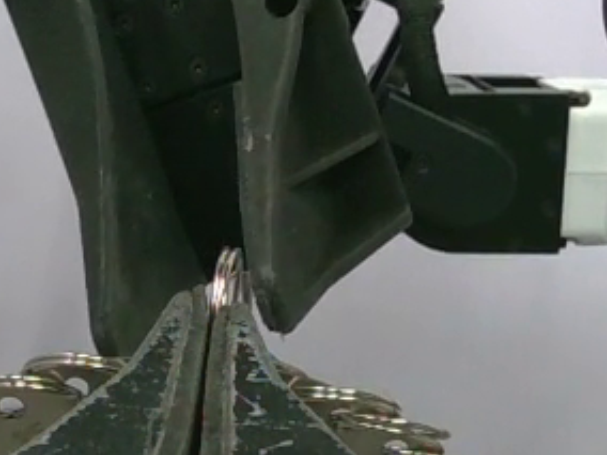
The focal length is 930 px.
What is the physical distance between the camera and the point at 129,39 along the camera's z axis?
0.796 ft

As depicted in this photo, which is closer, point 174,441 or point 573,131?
point 174,441

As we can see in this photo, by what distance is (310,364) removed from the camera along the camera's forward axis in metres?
0.783

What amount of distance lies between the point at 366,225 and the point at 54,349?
686mm

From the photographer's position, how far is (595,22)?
2.216 ft

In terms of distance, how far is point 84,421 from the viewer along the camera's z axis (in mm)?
92

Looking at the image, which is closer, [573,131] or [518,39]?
[573,131]

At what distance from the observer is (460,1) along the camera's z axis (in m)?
0.696

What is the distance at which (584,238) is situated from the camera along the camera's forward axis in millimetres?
334

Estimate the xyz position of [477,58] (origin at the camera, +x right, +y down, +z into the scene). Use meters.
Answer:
(0.130, -0.127, 0.701)

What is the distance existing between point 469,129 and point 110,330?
0.173m

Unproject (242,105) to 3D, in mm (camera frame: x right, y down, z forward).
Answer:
(-13, -26, 199)

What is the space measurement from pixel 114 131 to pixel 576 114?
176 mm

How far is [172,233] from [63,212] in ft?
2.038

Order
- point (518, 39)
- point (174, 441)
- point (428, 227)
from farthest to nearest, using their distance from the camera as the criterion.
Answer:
point (518, 39) → point (428, 227) → point (174, 441)

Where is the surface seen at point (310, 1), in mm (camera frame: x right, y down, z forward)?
(2, -56, 225)

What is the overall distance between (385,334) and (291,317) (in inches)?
23.28

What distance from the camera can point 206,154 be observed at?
9.69 inches

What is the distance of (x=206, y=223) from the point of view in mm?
250

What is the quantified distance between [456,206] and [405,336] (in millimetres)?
449

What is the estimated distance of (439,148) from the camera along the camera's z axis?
0.311 meters

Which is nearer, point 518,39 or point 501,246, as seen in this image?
point 501,246

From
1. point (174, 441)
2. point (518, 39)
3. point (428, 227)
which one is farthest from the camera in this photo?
point (518, 39)
